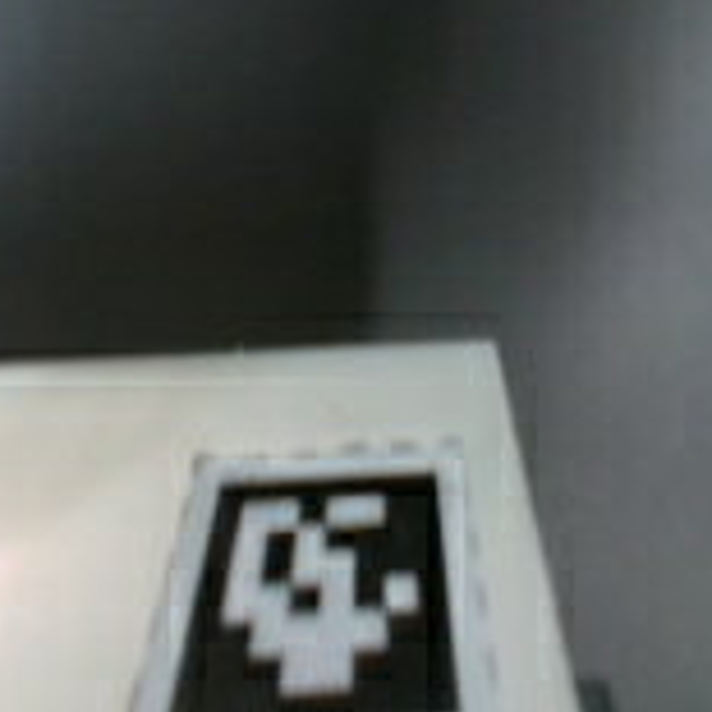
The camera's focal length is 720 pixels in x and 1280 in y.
range the spot at pixel (172, 34) to the spot at pixel (415, 75) (cm) = 3
range the spot at pixel (544, 397) to the spot at pixel (484, 254) (cm) = 2
range the spot at pixel (672, 153) to the spot at pixel (231, 163) (cm) = 7
